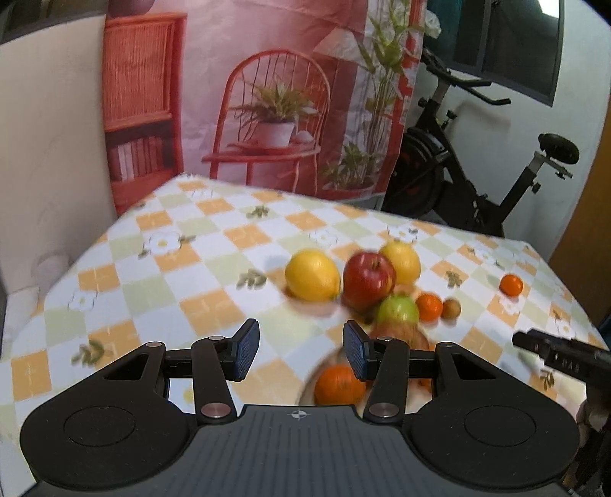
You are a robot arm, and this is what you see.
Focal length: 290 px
Give me the depth of the surface at x=234, y=41. Report lengths in cm. Number only.
60.6
Give me the depth of the surface at x=316, y=140. Report lengths in cm. Number only.
99.3
Give me the depth of the surface at x=330, y=234. Report lengths in cm. Number only.
45.3
